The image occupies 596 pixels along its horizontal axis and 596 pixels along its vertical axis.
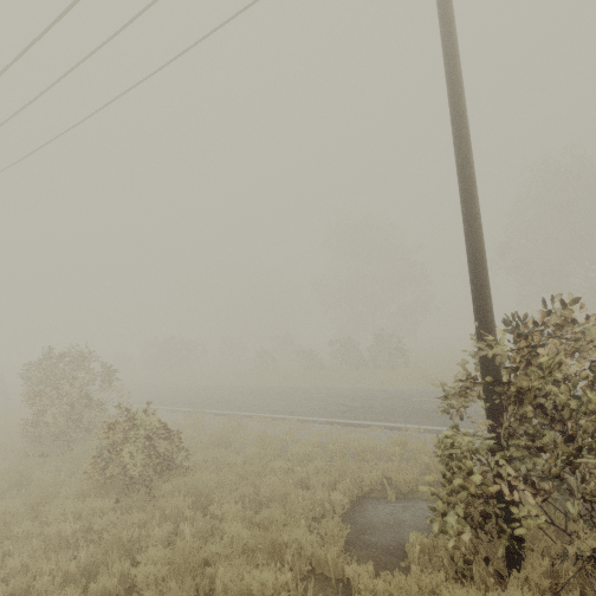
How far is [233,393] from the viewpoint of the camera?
20.9 metres

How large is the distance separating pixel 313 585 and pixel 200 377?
1058 inches

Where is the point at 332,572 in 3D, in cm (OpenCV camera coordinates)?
(52, 399, 560)

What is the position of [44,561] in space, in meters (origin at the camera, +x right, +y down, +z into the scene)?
(-3.69, 3.85, 5.83)

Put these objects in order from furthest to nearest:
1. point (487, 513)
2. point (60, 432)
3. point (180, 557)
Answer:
point (60, 432) → point (180, 557) → point (487, 513)

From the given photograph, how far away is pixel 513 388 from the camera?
4575 millimetres

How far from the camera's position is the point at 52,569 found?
6.02 m

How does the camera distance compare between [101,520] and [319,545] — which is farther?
[101,520]

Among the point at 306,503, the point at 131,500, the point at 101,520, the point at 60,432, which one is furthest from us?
the point at 60,432

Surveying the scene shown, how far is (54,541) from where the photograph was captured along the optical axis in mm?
6843

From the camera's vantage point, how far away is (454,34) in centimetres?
546

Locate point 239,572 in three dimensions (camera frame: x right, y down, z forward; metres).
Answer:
(-0.80, 3.85, 5.46)

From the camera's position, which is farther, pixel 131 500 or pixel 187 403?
pixel 187 403

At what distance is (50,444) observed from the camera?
12.2 meters

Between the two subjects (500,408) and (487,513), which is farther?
(500,408)

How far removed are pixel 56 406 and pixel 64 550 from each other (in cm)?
635

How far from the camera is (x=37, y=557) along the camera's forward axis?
621 centimetres

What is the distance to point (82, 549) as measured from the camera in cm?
631

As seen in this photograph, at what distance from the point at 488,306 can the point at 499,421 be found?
1.56 meters
